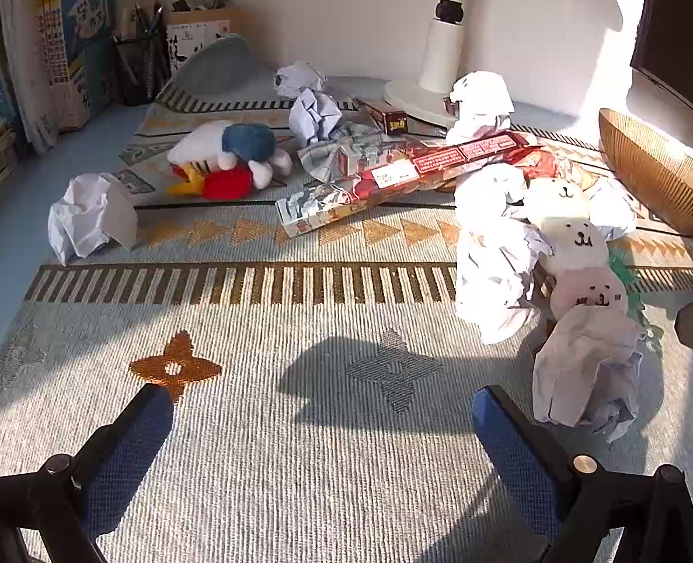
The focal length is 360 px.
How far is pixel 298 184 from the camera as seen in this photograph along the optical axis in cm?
25.4

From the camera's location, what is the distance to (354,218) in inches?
9.08

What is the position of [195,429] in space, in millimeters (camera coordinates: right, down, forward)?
(-60, 60, 127)

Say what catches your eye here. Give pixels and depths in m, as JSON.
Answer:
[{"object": "pen holder", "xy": [142, 62], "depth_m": 0.350}, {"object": "patterned mat", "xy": [266, 478], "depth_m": 0.119}, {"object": "duck plush", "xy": [225, 162], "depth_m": 0.221}]

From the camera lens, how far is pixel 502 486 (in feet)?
0.40

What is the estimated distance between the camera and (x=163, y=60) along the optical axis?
358mm

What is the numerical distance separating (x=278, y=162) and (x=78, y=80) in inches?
12.54

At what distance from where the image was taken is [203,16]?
30.3cm

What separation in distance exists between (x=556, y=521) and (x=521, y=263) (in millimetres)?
125

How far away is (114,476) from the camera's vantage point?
0.06 meters

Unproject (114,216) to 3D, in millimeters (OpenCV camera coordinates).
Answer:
(-129, -37, 169)

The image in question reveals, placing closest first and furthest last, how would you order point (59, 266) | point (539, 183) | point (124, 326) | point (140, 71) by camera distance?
point (124, 326) < point (59, 266) < point (539, 183) < point (140, 71)

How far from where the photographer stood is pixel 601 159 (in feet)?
1.34

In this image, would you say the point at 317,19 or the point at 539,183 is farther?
the point at 317,19

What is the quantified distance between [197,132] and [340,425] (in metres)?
0.22

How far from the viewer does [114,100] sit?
387 millimetres

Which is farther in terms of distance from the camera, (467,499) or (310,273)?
(310,273)

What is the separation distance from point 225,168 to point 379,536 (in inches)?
8.79
